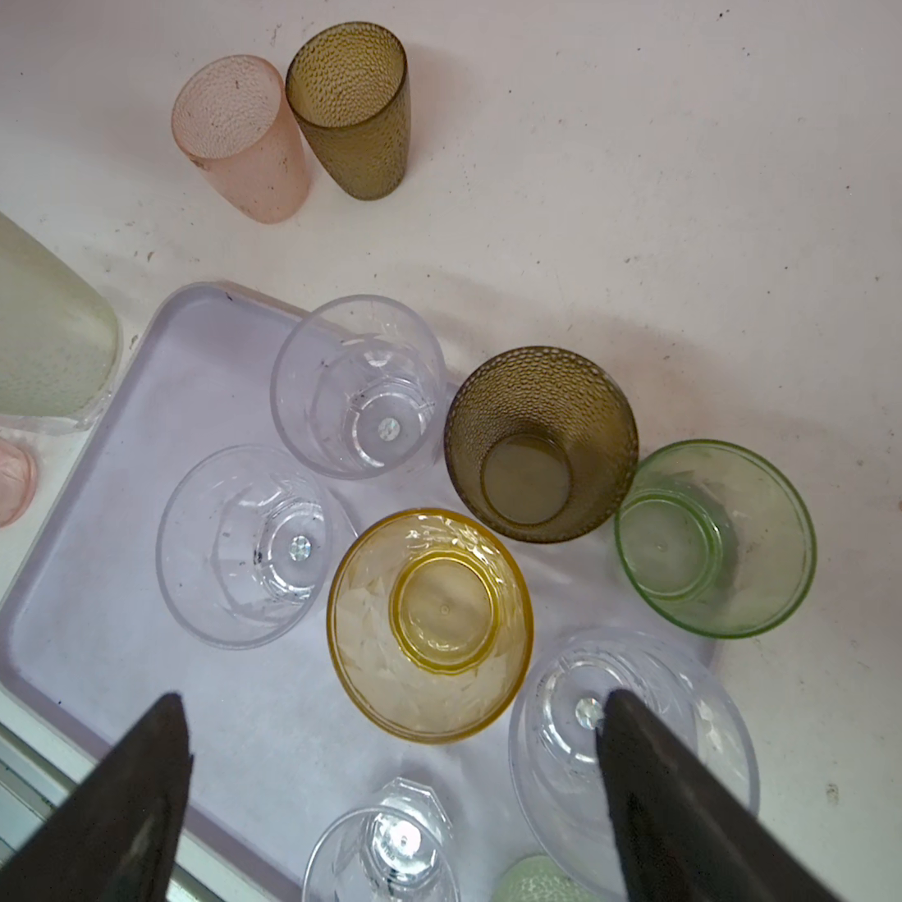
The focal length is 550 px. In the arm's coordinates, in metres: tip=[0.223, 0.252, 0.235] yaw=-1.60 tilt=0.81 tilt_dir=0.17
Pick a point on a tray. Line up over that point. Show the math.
Tray: at (107, 625)
Going straight down, the gripper lands at: (459, 641)
Offset right in the picture ≈ -0.216 m
Offset up in the picture ≈ 0.007 m
Picture right, in the arm's axes = (cos(yaw), sin(yaw)) = (cos(-1.60), sin(-1.60)) = (-0.029, -1.000)
Picture up, in the arm's axes = (-sin(yaw), cos(yaw)) = (1.000, -0.029)
Move = offset right · picture right + offset up · picture up = -0.216 · (-0.029, -1.000) + 0.007 · (1.000, -0.029) = (0.013, 0.216) m
Target = tip + move = (0.223, 0.252) + (0.013, 0.216) = (0.236, 0.468) m
Length of the move = √(0.013² + 0.216²) = 0.216 m
Lined up before the move (within 0.02 m)? 0.216 ≥ 0.02, so no
